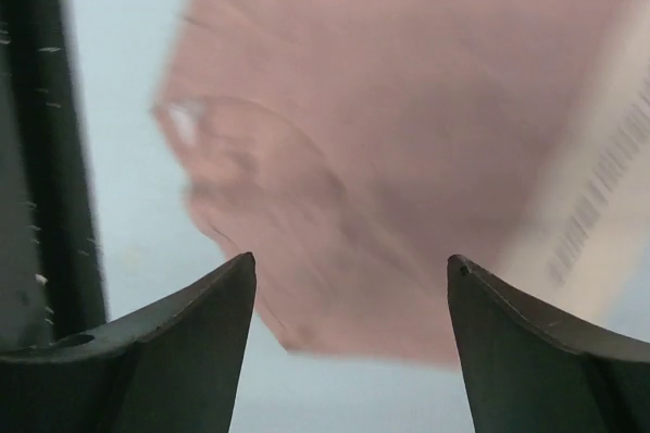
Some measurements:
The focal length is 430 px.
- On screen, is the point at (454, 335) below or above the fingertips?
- below
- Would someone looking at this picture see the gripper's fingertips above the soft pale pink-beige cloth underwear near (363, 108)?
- no
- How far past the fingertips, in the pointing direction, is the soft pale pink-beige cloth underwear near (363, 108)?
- 10.7 centimeters
